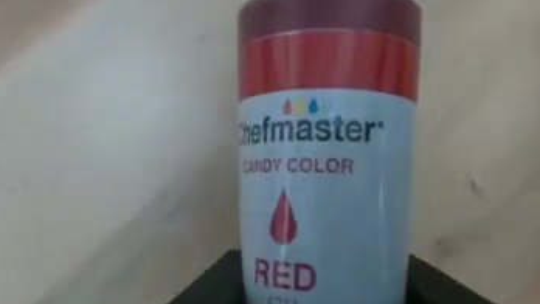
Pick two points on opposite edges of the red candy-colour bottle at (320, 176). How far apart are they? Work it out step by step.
True size ≈ 2.8 cm
Endpoints: (239, 176), (411, 176)
Size in the image = 411 - 239 = 172 px
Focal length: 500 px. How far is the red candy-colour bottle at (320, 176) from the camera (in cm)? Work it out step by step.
Depth = focal length · true size / size in the image = 500 · 2.8 / 172 = 8.1 cm
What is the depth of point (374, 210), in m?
0.077
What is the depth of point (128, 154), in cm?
10.9
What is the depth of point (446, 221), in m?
0.116
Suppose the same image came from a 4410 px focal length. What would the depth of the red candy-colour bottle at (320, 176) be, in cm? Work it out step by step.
Depth = focal length · true size / size in the image = 4410 · 2.8 / 172 = 71.8 cm
